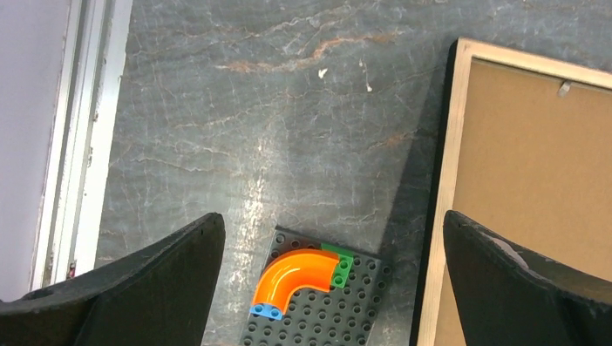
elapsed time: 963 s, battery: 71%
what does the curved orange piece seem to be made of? shiny plastic
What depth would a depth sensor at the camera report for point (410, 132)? 36.9 centimetres
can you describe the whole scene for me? a dark base plate with round studs sits on a grey, marble-looking surface, with a curved orange piece on it joined to small blue and green bricks. to the right is a brown panel with a light wooden frame, and on the left there's a pale surface with a white, rail-like edge. two dark gripper fingers reach in from the bottom corners.
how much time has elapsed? 963 s
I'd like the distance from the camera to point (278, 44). 36.1 centimetres
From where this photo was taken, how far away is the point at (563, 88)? 35.2 centimetres
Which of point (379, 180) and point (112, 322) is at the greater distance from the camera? point (379, 180)
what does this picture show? a gripper's view of a curved orange toy piece on a studded dark plate, next to a wood-framed brown panel on a grey veined surface.
